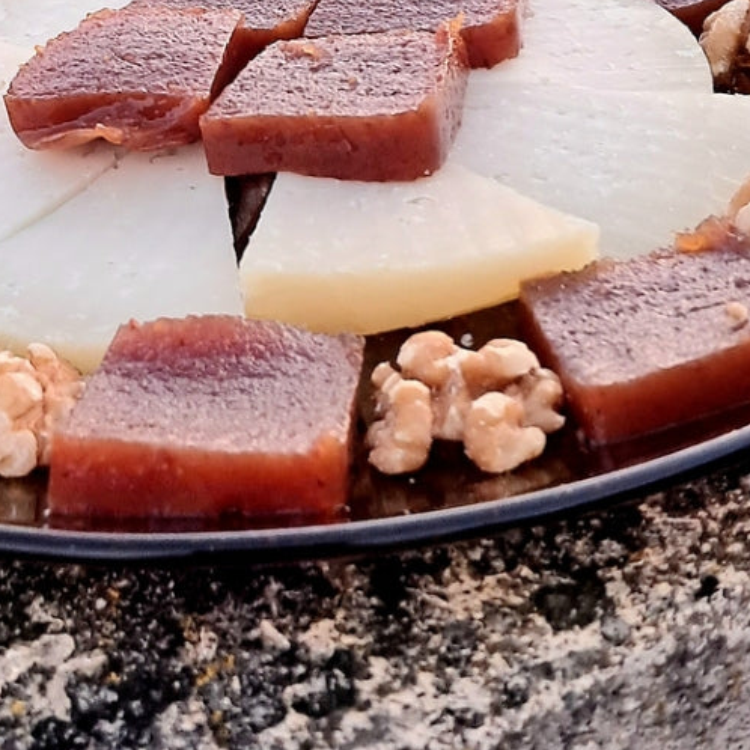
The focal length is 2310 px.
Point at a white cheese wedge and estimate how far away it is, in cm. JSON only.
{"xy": [401, 250], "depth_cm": 39.2}
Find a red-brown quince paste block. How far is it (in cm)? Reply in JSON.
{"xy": [687, 332], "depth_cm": 36.5}
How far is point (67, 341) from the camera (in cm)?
39.0
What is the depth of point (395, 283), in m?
0.387
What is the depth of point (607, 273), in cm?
38.9
